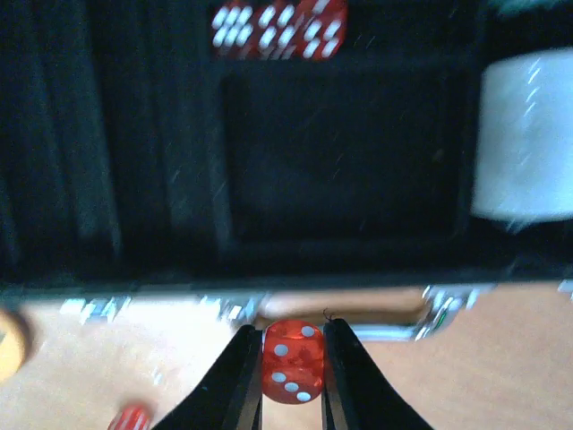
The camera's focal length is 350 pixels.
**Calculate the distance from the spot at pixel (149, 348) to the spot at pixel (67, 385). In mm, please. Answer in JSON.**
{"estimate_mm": 53}

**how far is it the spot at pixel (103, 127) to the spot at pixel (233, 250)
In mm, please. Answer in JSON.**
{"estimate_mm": 78}

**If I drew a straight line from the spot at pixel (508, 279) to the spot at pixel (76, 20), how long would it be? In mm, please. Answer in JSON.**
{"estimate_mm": 202}

